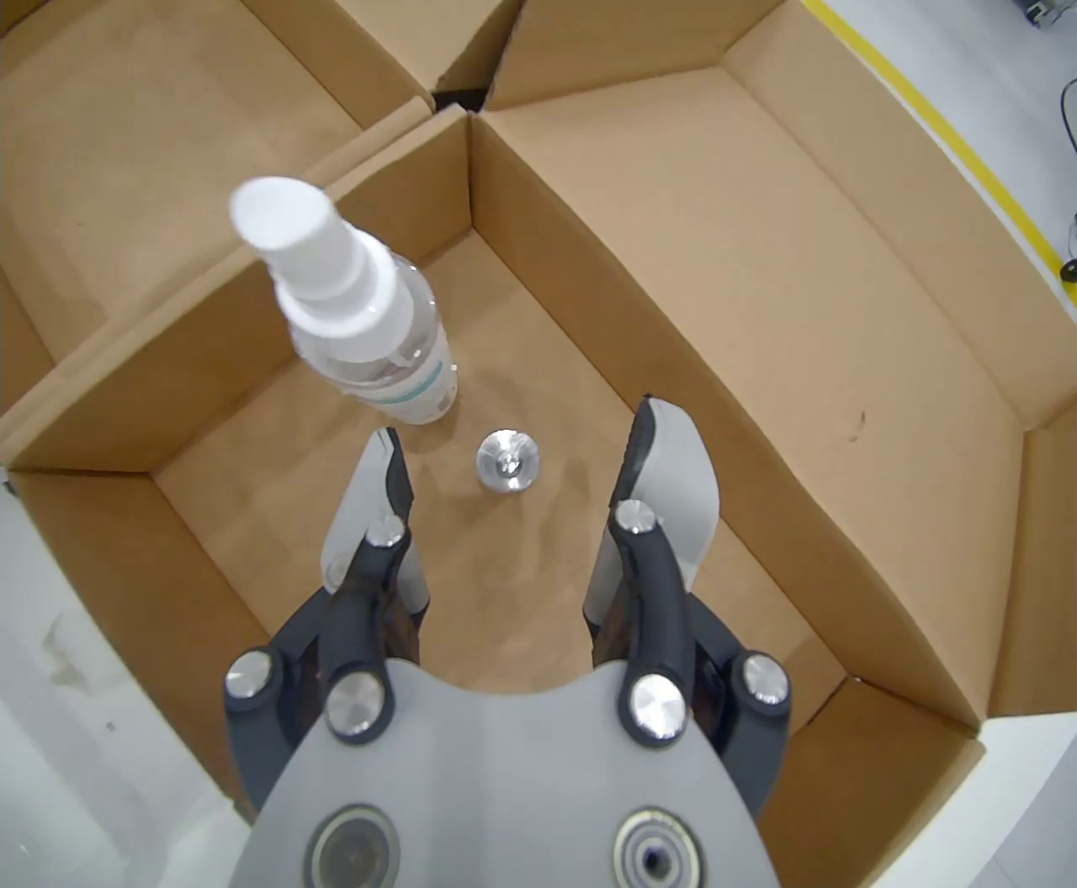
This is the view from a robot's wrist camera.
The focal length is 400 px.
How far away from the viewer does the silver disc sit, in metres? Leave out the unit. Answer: 0.197
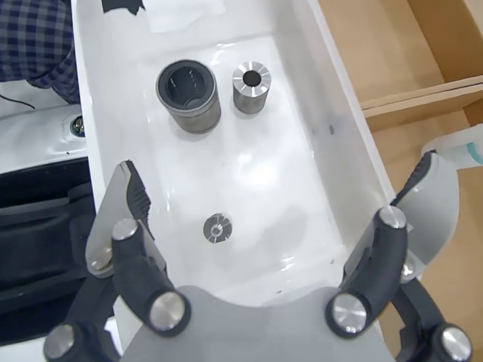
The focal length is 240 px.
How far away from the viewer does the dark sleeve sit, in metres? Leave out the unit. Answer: 0.246
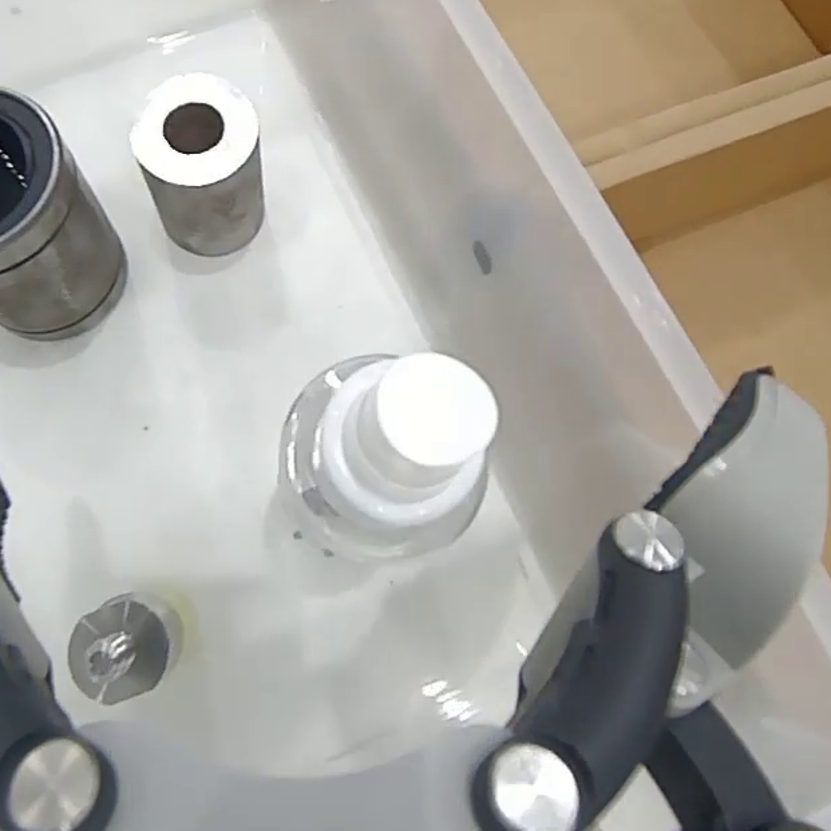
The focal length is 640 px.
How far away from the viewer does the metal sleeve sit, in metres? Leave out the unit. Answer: 0.184
